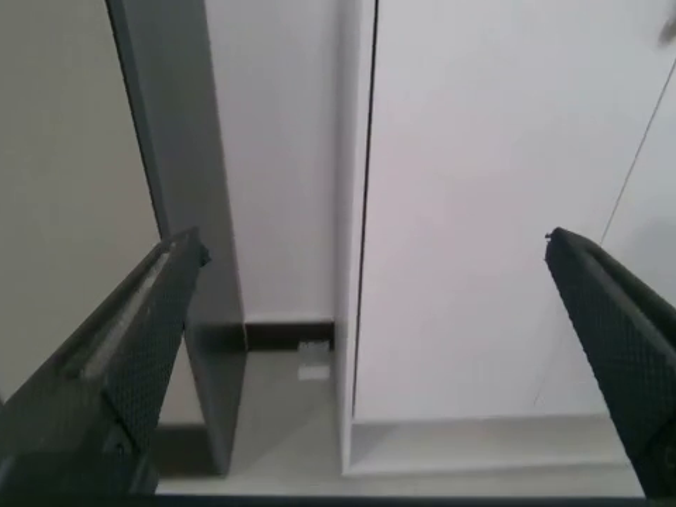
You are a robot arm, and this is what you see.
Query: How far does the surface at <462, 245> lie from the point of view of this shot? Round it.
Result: Roughly 47 cm
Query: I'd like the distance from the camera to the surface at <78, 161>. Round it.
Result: Roughly 39 cm
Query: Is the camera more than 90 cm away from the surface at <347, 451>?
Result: No
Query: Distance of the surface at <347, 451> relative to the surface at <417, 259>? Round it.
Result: Roughly 35 cm
